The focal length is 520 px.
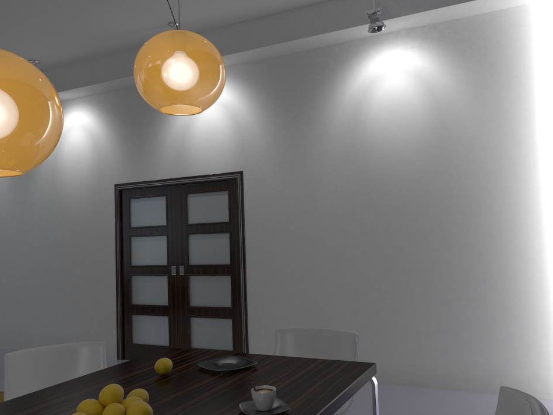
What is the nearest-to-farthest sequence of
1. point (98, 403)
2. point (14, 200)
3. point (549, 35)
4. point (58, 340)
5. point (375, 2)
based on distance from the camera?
1. point (98, 403)
2. point (549, 35)
3. point (375, 2)
4. point (58, 340)
5. point (14, 200)

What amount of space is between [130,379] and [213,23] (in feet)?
12.9

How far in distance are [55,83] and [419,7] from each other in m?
4.33

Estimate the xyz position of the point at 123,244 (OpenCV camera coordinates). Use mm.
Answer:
(-1811, 437, 6093)

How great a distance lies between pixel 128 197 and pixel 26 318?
7.47 feet

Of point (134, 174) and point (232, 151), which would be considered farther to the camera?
point (134, 174)

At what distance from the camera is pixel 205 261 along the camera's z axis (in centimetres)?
560

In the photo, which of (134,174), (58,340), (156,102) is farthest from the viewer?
(58,340)

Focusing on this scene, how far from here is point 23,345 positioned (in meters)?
6.73

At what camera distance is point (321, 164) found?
502cm

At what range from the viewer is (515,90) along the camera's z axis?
4293 mm

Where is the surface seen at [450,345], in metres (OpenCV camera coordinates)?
(1.49, 1.18, 4.44)

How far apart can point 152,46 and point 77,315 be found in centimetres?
524

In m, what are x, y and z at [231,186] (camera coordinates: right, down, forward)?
(-0.48, -0.23, 5.47)

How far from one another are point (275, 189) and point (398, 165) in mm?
1253

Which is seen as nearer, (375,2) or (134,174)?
(375,2)

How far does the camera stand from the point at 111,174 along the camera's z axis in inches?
244

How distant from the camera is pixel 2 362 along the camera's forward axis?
610cm

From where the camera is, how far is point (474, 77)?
4.44m

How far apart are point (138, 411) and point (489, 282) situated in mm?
3544

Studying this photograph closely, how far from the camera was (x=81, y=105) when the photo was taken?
254 inches

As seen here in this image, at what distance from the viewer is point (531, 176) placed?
4220 mm
